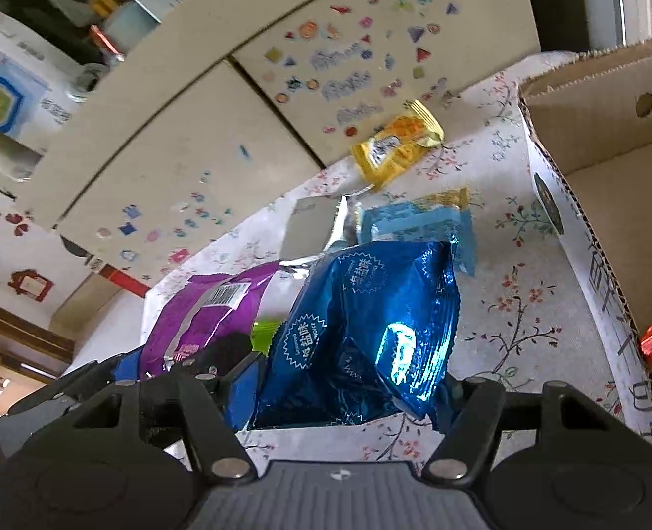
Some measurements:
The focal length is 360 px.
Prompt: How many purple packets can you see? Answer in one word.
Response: One

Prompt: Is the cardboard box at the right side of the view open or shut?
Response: The cardboard box is open.

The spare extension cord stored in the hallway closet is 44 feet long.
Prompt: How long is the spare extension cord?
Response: 44 feet

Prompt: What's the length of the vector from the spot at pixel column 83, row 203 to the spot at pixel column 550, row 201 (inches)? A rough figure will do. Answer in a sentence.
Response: The segment joining the spot at pixel column 83, row 203 and the spot at pixel column 550, row 201 has a length of 15 in.

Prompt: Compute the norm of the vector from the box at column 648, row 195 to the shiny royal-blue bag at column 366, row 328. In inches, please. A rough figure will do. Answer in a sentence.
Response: The actual distance between the box at column 648, row 195 and the shiny royal-blue bag at column 366, row 328 is close to 8 in.

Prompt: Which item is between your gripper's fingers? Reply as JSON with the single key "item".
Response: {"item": "shiny blue foil packet"}

